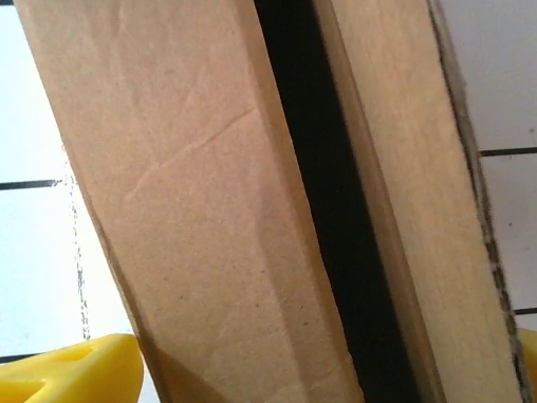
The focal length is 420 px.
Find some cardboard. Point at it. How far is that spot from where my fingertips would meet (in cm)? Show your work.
Where the fingertips would meet: at (314, 353), depth ≈ 9.3 cm
Cardboard: at (191, 147), depth ≈ 7.9 cm
Ahead = object depth - fingertip depth = 7.9 - 9.3 = -1.4 cm
Right of the fingertips ≈ -2.4 cm
Down from the fingertips ≈ -4.4 cm
Straight-line distance = sqrt(ahead^2 + right^2 + down^2) = sqrt((-1.4)^2 + (-2.4)^2 + (-4.4)^2) = 5.2 cm
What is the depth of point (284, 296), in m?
0.082
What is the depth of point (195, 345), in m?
0.085
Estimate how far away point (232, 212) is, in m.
0.080
